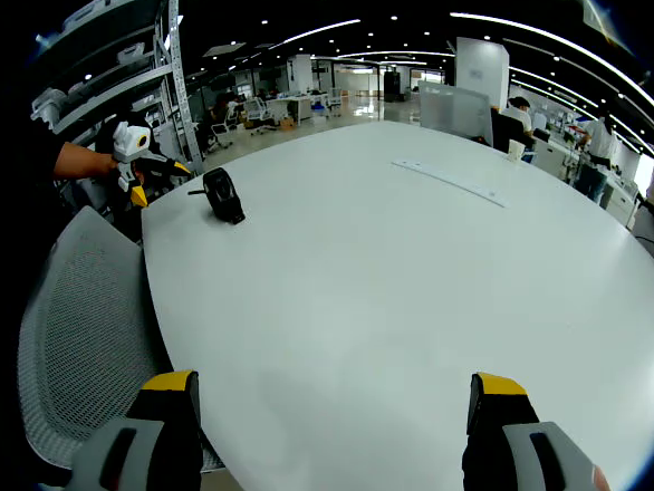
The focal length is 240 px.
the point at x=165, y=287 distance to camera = 27.9 cm
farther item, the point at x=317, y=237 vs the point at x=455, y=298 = The point at x=317, y=237
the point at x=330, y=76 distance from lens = 487.8 cm
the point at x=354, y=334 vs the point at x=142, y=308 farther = The point at x=142, y=308
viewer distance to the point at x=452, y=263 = 26.6 cm
